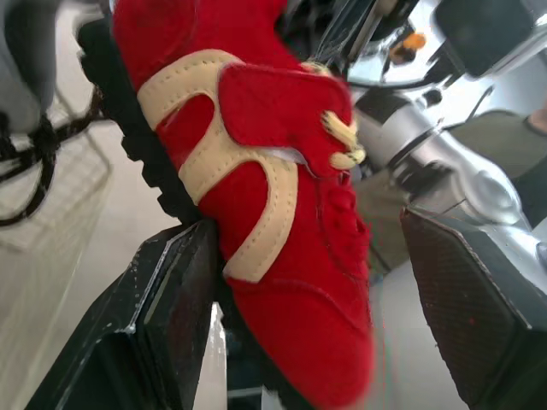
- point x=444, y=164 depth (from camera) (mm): 288
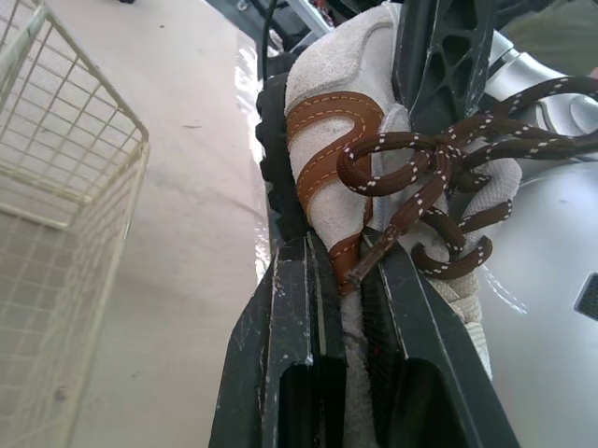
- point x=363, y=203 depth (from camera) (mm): 82
